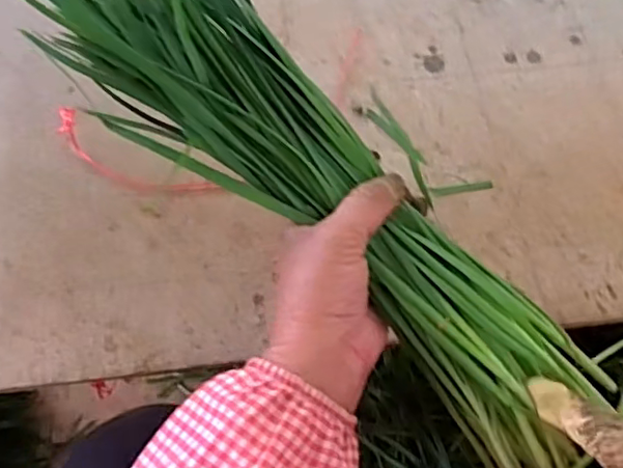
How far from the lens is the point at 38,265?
0.429 m

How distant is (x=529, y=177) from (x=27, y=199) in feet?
1.207

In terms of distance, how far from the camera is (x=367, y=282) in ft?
1.039

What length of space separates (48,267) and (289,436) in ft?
0.772

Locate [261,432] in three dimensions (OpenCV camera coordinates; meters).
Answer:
(-0.023, 0.087, 0.282)

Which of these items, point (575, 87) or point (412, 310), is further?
point (575, 87)

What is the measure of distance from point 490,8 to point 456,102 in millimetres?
106

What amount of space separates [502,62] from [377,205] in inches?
9.99

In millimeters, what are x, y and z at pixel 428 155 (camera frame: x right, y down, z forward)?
(87, -60, 468)

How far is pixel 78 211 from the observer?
17.45 inches

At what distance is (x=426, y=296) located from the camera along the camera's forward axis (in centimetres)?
32.5

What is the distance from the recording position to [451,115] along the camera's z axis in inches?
18.95

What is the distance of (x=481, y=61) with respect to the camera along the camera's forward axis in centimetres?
50.4

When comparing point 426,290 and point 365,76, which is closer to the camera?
point 426,290

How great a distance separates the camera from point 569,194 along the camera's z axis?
45.7 centimetres

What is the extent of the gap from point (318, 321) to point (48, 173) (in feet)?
0.858

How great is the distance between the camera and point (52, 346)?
406 millimetres

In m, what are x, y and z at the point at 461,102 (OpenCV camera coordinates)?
(0.117, -0.105, 0.487)

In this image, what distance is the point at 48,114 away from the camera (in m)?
0.469

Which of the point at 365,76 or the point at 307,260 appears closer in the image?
the point at 307,260

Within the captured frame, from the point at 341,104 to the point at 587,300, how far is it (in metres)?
0.225
